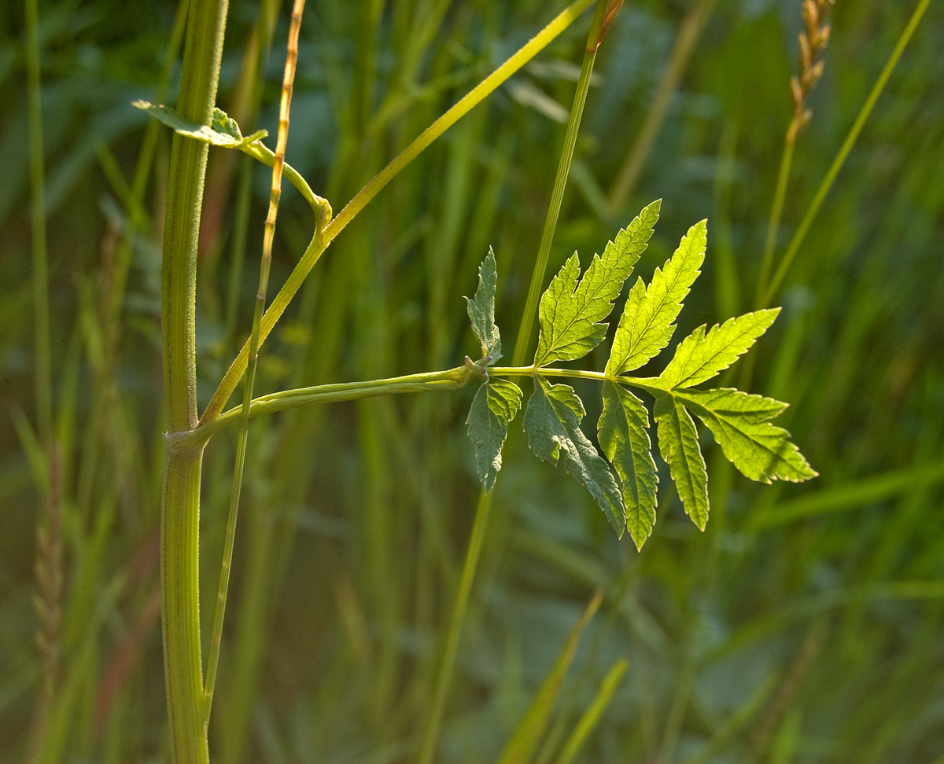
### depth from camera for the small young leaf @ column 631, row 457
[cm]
Roughly 34.9 cm from the viewpoint.

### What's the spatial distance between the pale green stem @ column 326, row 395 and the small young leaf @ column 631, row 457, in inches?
Roughly 3.4 in.

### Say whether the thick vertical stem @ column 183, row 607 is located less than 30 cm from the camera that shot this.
No

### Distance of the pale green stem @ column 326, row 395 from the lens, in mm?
Looks like 335 mm.

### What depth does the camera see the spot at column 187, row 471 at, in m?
Roughly 0.353 m.

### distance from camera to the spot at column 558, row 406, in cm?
It's about 35.4 cm away.

